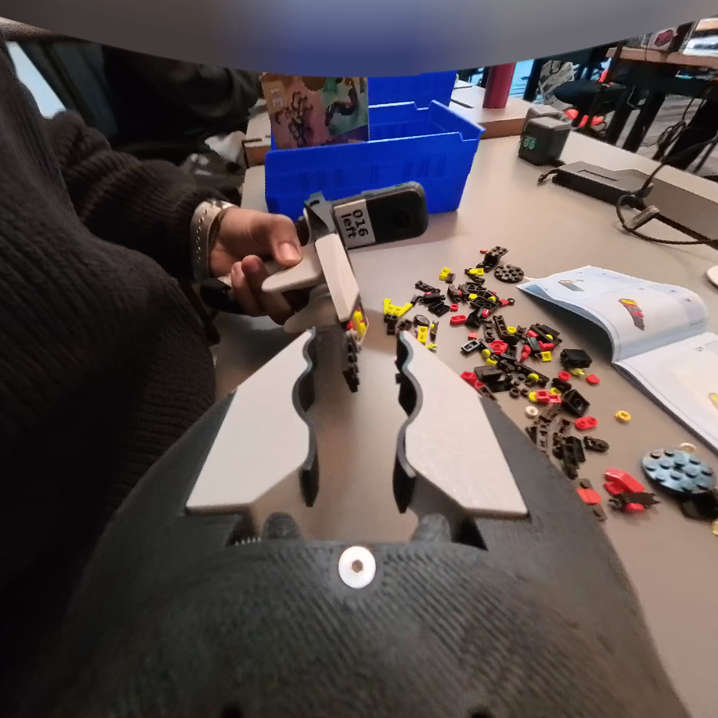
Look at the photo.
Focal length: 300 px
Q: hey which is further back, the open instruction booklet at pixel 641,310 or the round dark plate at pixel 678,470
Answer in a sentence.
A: The open instruction booklet is more distant.
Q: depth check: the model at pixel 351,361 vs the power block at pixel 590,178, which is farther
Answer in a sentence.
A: The power block is more distant.
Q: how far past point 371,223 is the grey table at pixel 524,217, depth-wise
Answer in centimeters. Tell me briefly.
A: 17 cm.
